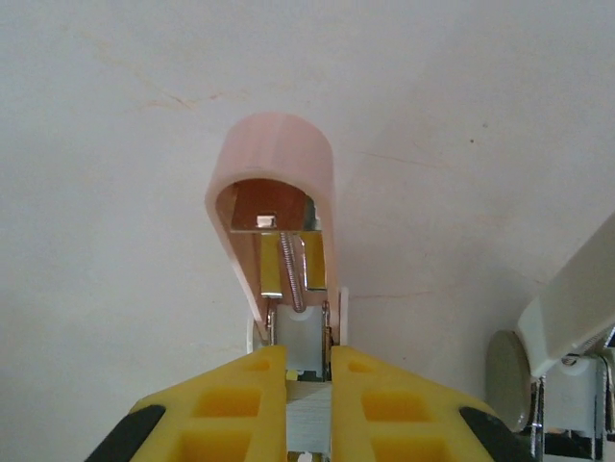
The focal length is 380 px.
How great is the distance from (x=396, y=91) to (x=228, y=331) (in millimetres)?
100

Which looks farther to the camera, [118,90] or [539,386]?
[118,90]

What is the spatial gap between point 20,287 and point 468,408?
154 mm

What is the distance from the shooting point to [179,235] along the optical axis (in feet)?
0.438

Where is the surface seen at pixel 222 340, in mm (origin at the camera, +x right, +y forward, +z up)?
(-28, 127, -37)

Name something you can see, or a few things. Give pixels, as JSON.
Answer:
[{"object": "stapler", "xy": [276, 183]}]

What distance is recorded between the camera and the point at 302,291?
0.092m

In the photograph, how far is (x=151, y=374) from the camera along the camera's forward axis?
12.9 cm

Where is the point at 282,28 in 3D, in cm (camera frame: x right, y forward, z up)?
(-0.9, 13.9, 7.5)

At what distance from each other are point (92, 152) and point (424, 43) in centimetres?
12.8

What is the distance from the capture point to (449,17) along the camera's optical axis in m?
0.131

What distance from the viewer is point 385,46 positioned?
0.435 ft

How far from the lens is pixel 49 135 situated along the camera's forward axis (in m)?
0.145

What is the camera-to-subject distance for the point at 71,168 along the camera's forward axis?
5.60 inches

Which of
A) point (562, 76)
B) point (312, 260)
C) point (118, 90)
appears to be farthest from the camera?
point (118, 90)

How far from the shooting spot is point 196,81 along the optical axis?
0.460 feet

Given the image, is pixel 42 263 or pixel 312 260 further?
pixel 42 263

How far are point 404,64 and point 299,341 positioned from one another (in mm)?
99
